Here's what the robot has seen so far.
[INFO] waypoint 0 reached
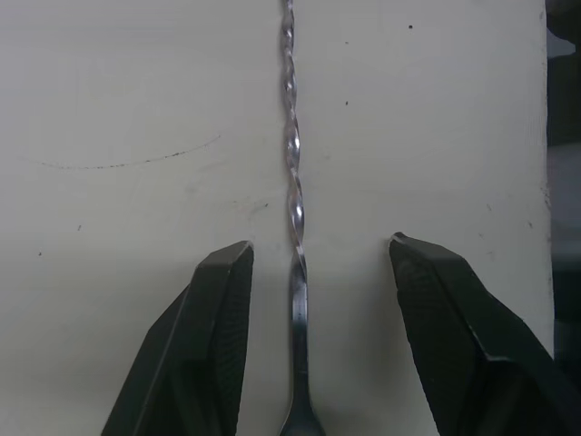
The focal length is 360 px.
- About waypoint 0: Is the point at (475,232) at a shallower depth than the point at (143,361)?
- Nope.
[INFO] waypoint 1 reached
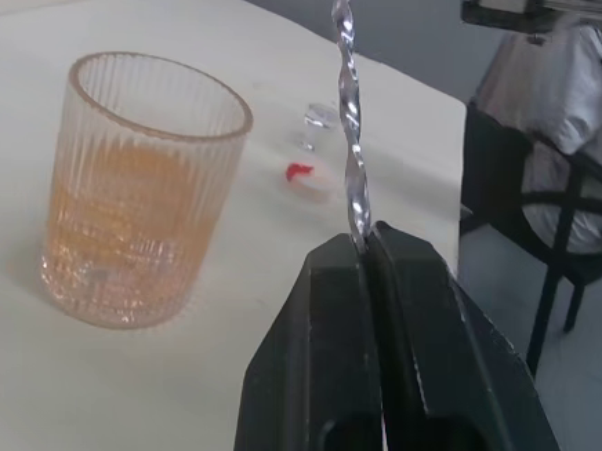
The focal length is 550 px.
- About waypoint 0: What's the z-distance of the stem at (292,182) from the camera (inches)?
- 4.3 inches or so.
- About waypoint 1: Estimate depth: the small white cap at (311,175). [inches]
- Maybe 15.0 inches.
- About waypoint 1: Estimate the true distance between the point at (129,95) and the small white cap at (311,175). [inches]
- Approximately 6.9 inches.
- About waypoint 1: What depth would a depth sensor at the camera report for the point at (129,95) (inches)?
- It's 8.9 inches away.
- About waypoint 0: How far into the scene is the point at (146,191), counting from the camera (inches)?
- Looks like 4.4 inches.
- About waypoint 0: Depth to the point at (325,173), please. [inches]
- That's 4.3 inches.
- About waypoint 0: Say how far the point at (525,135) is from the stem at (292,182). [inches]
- Roughly 2.8 inches in a straight line.
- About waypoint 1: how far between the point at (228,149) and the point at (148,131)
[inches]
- Around 1.2 inches.
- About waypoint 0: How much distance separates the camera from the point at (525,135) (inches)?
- Maybe 4.2 inches.
